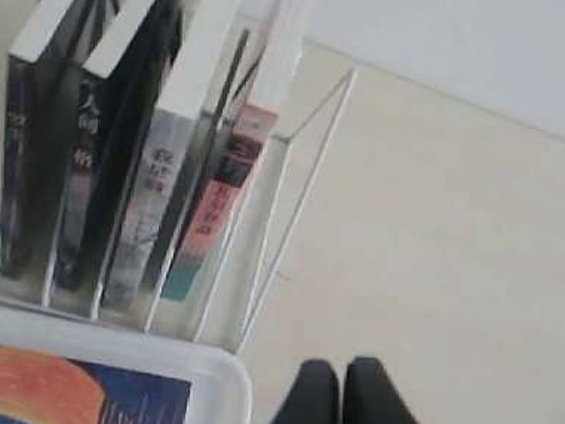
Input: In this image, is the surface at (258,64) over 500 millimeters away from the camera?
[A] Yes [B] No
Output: B
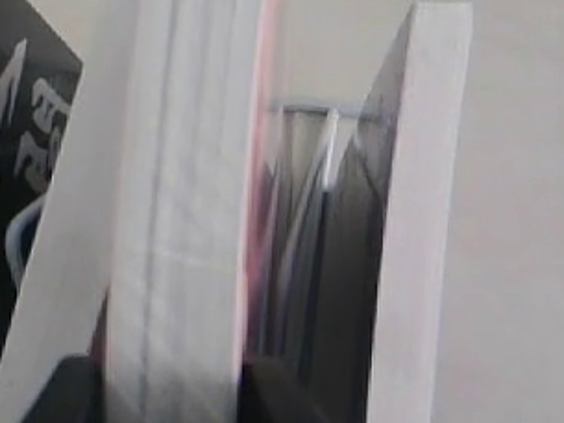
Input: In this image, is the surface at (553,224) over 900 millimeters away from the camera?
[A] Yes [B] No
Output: B
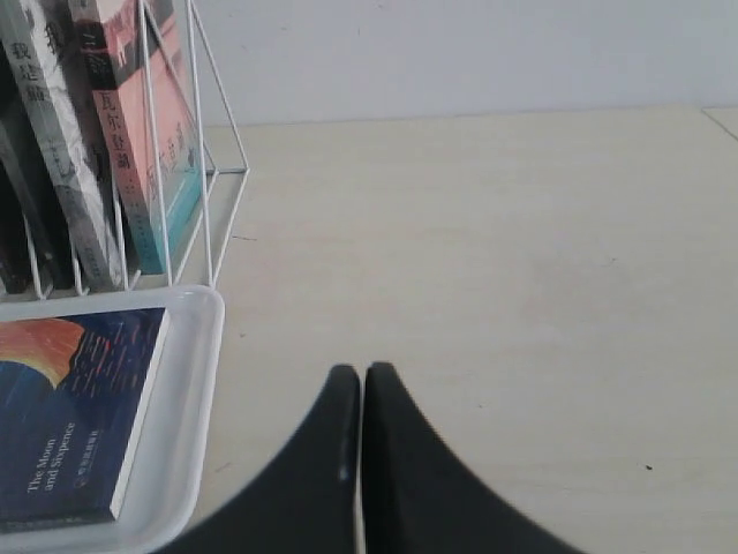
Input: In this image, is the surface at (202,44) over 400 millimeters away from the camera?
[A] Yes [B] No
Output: A
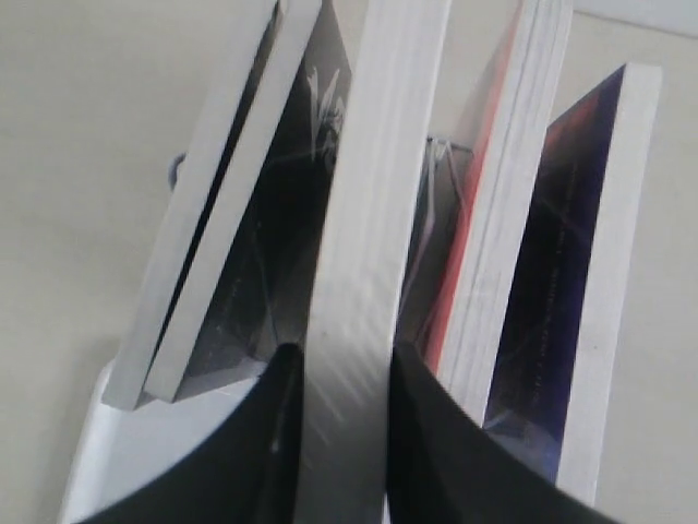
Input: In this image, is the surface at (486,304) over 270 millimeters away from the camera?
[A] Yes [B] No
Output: B
